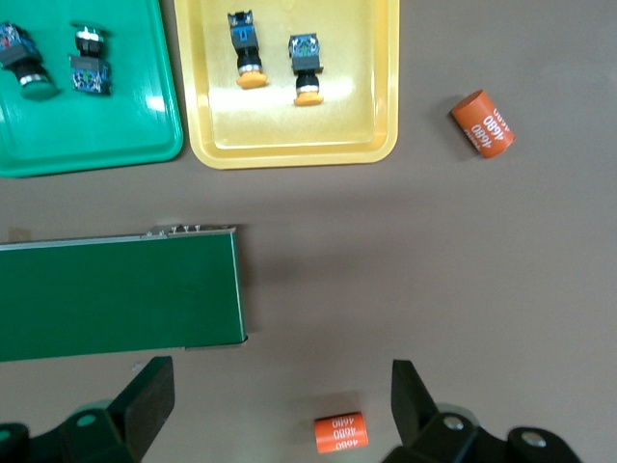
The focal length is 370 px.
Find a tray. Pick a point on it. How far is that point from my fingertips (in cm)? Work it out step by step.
Where the fingertips would meet: at (286, 369), depth ≈ 16.4 cm
Tray: at (241, 129), depth ≈ 49.6 cm
Ahead = object depth - fingertip depth = 49.6 - 16.4 = 33.2 cm
Right of the fingertips ≈ -8.2 cm
Down from the fingertips ≈ -19.7 cm
Distance = sqrt(ahead^2 + right^2 + down^2) = sqrt(33.2^2 + (-8.2)^2 + (-19.7)^2) = 39.5 cm
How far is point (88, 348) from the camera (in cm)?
48.1
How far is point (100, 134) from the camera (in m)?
0.49
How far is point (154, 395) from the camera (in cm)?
13.2
